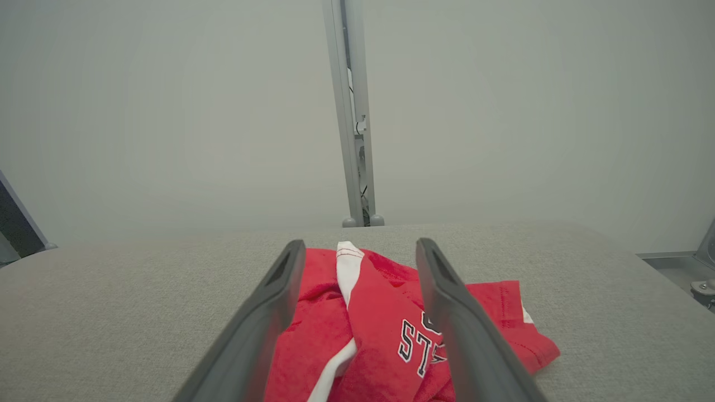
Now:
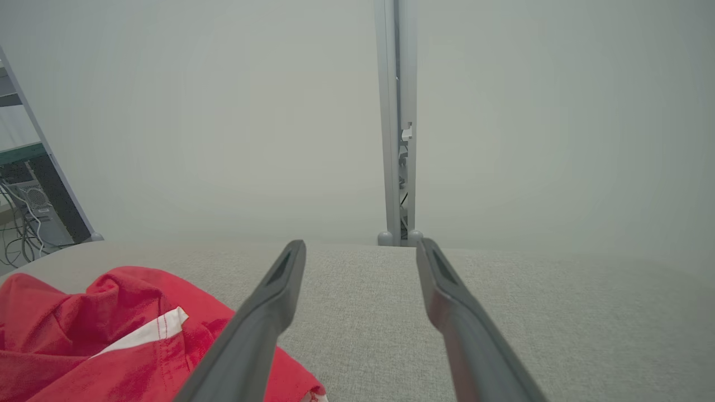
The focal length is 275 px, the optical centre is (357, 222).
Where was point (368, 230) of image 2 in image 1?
[333, 216]
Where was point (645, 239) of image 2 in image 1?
[569, 208]
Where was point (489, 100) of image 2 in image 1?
[431, 94]
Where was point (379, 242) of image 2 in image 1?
[343, 226]
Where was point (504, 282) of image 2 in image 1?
[446, 245]
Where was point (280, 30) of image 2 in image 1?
[234, 31]
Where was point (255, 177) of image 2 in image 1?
[218, 174]
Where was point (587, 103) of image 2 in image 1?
[512, 93]
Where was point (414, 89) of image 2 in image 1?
[365, 85]
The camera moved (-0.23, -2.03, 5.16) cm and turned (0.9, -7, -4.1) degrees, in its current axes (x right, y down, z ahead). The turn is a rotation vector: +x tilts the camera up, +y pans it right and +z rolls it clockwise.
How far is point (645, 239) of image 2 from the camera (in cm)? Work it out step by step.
In image 1: (569, 208)
Lens distortion: too large to triangulate
Depth by eye ≈ 58.3 cm
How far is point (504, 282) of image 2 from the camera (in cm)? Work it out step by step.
In image 1: (446, 245)
Lens distortion: small
With the camera's turn undone = (446, 245) rotated by (-0.9, 7, 4.1) degrees = (483, 258)
Shift in y = 258 - 282 = -24 px
Pixels from centre = 258 - 222 = 36 px
Depth = (focal length · move down - pixels from centre · move ahead) / shift = (275 · (-2.03) - 36 · 5.16) / (-24) = (-558.25 - 185.76) / (-24) = -744.01 / (-24) = 31.0 cm
